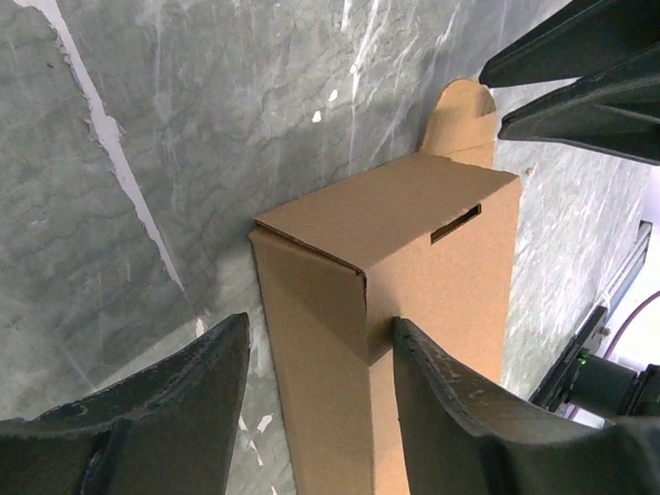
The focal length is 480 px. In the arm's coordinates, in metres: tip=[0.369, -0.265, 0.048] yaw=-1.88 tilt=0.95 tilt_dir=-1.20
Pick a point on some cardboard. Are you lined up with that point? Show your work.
Cardboard: at (387, 246)
Going straight down, the gripper lands at: (319, 325)
Offset right in the image ~ 0.014 m
Offset up in the image ~ 0.025 m
Image right, in the arm's axes = (cos(yaw), sin(yaw)) = (cos(-1.88), sin(-1.88)) = (-0.304, -0.953)
Image up, in the arm's axes = (-sin(yaw), cos(yaw)) = (0.953, -0.304)
Move = offset right * image right + offset up * image up = 0.014 * (-0.304, -0.953) + 0.025 * (0.953, -0.304) = (0.020, -0.021) m
Target = tip + move = (0.369, -0.265) + (0.020, -0.021) = (0.389, -0.286) m
Length of the move = sqrt(0.020**2 + (-0.021)**2) = 0.029 m
Lined up (within 0.02 m)? 0.029 >= 0.02, so no
